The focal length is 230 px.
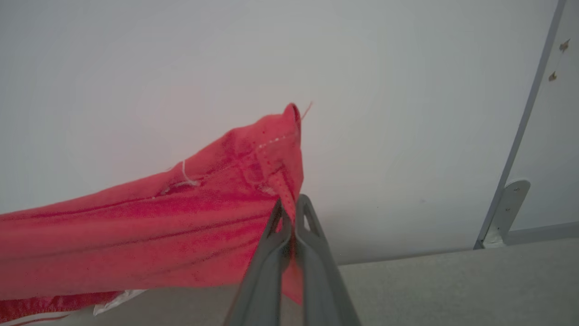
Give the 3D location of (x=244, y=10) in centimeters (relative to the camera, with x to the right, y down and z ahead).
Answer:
(-3.9, -13.4, 19.8)

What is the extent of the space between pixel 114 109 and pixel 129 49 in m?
0.069

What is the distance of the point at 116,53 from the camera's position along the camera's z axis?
213 mm

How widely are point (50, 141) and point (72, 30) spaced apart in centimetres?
13.9

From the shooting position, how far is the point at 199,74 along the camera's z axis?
22.4 cm

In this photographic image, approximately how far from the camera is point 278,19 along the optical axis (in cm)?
20.1

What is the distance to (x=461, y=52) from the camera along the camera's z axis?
216 millimetres

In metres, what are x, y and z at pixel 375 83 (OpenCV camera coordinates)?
(0.087, -0.081, 0.230)

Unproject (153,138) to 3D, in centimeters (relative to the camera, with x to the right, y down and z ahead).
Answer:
(-15.6, -2.8, 25.8)

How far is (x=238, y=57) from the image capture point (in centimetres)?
21.6

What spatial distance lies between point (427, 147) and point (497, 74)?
0.327ft

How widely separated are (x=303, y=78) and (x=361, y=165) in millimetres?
126

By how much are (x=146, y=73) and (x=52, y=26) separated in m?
0.095

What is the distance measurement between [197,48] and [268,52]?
6.7cm

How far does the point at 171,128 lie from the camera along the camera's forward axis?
25.2 cm

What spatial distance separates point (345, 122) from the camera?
0.251 meters

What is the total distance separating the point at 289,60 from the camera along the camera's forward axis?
0.218m

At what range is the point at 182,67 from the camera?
221 millimetres
